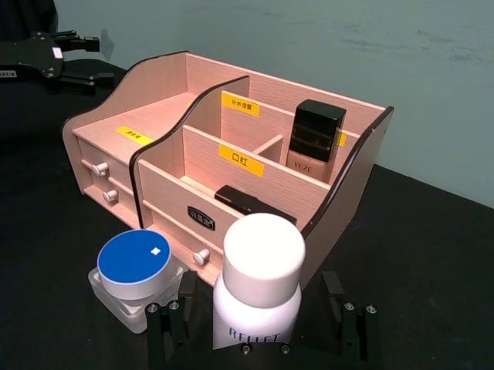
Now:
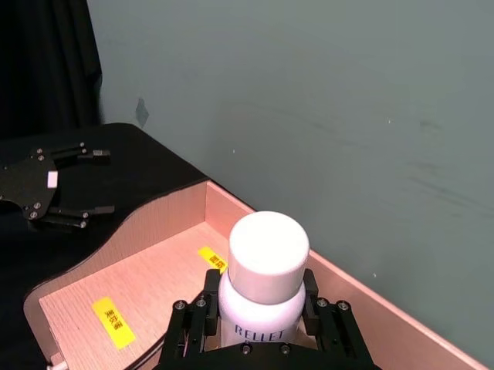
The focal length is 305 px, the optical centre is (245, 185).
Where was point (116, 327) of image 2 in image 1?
[137, 137]
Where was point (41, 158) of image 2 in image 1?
[42, 38]
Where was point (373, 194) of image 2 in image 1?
[316, 63]
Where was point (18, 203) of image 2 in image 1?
[35, 67]
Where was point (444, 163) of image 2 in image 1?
[362, 21]
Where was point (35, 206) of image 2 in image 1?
[50, 70]
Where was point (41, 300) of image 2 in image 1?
[74, 130]
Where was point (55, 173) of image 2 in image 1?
[58, 48]
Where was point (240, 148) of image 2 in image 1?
[205, 54]
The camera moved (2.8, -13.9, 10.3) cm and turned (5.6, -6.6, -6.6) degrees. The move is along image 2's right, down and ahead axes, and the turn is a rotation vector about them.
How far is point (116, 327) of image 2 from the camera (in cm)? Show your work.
In image 1: (137, 137)
Lens distortion: small
Corrected for the turn = (137, 137) rotated by (-5.6, 6.6, 6.6) degrees = (180, 159)
Shift in y = 159 - 327 = -168 px
Pixels from centre = 159 - 185 = -26 px
Depth = (focal length * move down - pixels from centre * move ahead) / shift = (305 * (-13.9) - (-26) * 10.3) / (-168) = (-4239.5 - (-267.8)) / (-168) = -3971.7 / (-168) = 23.6 cm
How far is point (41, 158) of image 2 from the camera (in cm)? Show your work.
In image 1: (42, 38)
Lens distortion: small
Corrected for the turn = (42, 38) rotated by (-5.6, 6.6, 6.6) degrees = (111, 63)
Shift in y = 63 - 158 = -95 px
Pixels from centre = 63 - 185 = -122 px
Depth = (focal length * move down - pixels from centre * move ahead) / shift = (305 * (-13.9) - (-122) * 10.3) / (-95) = (-4239.5 - (-1256.6)) / (-95) = -2982.9 / (-95) = 31.4 cm
